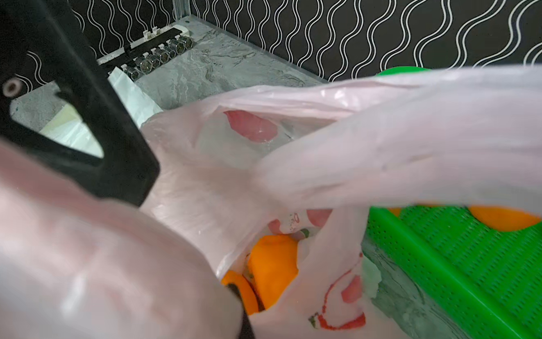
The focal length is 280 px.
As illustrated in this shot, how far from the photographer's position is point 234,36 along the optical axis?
2.298 ft

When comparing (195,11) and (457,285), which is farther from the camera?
(195,11)

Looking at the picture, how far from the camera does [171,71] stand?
0.57 metres

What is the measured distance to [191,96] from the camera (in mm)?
530

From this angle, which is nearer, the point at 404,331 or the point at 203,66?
the point at 404,331

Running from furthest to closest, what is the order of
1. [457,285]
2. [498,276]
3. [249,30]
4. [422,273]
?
1. [249,30]
2. [498,276]
3. [422,273]
4. [457,285]

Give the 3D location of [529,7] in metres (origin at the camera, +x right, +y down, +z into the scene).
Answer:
(0.327, -0.198, 0.404)

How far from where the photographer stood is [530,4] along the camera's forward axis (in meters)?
0.40

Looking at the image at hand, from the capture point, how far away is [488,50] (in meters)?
0.45

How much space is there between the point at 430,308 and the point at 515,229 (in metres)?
0.15

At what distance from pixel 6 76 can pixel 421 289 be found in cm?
42.1

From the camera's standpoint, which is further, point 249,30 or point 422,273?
point 249,30

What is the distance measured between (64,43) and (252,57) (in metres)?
0.61

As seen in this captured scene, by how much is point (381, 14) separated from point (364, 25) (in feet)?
0.10

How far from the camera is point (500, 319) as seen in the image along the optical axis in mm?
271

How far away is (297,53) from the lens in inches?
25.06

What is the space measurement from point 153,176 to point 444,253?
422 mm

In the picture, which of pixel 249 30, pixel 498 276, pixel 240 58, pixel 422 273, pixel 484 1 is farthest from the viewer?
pixel 249 30

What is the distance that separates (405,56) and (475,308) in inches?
15.08

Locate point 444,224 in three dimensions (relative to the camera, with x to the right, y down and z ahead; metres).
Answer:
(0.226, 0.066, 0.421)

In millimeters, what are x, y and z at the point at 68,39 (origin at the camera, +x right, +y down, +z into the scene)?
(-49, -29, 57)

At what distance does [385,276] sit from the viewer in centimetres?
37.6

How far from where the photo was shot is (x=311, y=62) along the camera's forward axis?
2.069 feet
